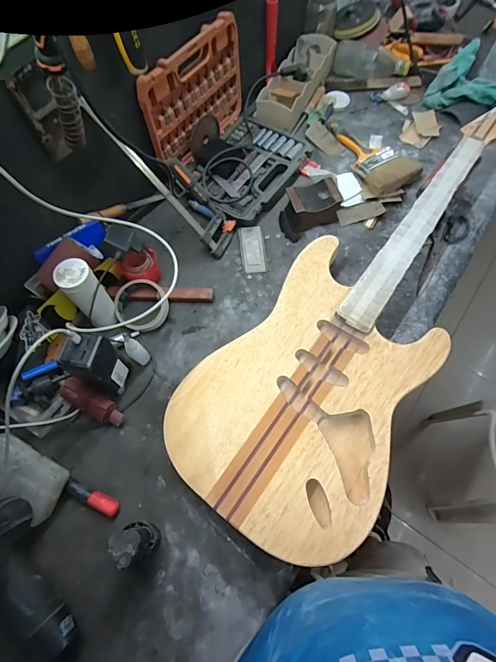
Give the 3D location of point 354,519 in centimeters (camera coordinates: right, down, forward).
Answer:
(13.3, 23.4, 45.3)

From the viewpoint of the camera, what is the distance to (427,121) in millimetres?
808

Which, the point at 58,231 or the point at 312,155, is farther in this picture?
the point at 312,155

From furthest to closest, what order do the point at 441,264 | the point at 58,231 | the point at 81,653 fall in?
the point at 441,264, the point at 58,231, the point at 81,653

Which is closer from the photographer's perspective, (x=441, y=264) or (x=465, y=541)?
(x=441, y=264)

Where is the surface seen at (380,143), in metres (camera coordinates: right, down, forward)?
(0.290, -0.411, 0.798)

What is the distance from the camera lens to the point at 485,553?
108.6cm

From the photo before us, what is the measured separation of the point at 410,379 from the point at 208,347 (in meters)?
0.32

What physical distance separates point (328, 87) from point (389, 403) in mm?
782

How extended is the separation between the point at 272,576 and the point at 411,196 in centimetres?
70.6

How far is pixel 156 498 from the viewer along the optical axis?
0.52 metres

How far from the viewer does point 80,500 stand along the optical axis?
505 millimetres

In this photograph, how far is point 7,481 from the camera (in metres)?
0.49

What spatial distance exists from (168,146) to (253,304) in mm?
343

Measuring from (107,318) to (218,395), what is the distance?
23.3 centimetres

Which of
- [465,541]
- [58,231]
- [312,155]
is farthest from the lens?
[465,541]

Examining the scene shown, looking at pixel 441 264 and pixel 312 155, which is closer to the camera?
pixel 441 264

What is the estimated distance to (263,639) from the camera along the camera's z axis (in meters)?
0.34

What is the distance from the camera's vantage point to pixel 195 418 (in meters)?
0.53

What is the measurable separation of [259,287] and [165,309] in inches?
6.79

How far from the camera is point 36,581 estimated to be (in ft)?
1.44

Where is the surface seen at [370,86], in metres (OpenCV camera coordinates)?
(0.303, -0.603, 0.898)

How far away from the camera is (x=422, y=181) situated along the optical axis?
730 mm
